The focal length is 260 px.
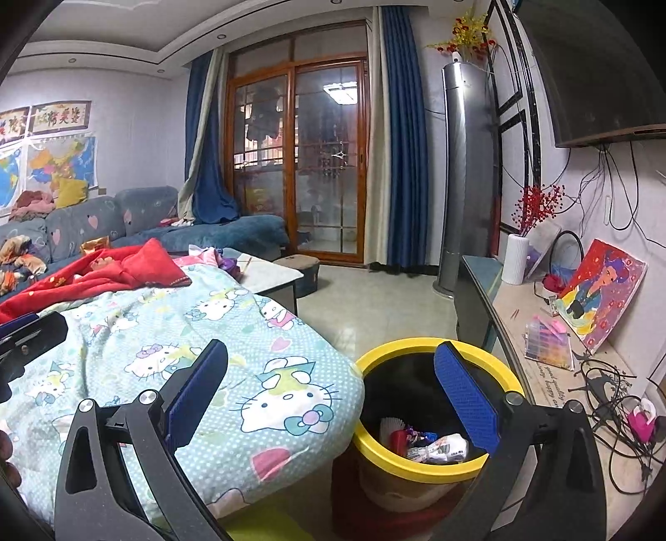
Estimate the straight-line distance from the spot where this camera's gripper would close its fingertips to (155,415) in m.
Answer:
0.093

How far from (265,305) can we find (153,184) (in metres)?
3.374

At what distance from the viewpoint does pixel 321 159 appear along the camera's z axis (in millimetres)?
2428

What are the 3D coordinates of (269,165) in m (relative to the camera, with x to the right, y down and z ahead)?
(-0.675, -1.183, 2.587)

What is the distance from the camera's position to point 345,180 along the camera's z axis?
2.419 m

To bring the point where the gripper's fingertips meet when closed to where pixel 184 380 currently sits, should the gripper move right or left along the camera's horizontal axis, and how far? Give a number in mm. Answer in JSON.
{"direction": "left", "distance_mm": 52}

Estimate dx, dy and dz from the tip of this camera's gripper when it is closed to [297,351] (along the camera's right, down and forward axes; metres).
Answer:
(-0.044, 0.065, 0.189)

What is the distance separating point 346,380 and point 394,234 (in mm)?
1907

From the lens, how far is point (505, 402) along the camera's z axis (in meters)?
0.060

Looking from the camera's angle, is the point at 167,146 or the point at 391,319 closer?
the point at 391,319

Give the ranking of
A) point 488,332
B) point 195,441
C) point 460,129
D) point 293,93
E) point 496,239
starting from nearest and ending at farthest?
point 195,441
point 488,332
point 460,129
point 496,239
point 293,93

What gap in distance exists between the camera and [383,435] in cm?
40.6

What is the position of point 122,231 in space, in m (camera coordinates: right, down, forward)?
(-2.269, -0.452, 2.057)

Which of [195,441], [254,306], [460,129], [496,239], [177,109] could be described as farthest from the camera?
[177,109]

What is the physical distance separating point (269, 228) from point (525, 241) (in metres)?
2.030

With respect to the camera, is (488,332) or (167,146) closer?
(488,332)

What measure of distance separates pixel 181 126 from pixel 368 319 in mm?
3279

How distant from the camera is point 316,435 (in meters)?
0.204

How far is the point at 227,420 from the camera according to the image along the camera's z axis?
203 mm

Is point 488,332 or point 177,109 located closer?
point 488,332

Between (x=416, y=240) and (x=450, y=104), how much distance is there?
116.0cm

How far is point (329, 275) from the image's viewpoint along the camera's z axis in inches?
88.66

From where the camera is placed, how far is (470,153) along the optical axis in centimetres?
142.6

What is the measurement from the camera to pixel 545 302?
2.187 ft

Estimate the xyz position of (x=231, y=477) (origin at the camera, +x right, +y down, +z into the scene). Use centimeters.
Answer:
(-8.1, 16.5, 14.4)

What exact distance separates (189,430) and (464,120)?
6.418ft

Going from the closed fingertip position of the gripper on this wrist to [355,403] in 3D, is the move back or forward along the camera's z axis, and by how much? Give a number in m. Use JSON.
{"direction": "forward", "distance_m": 0.122}
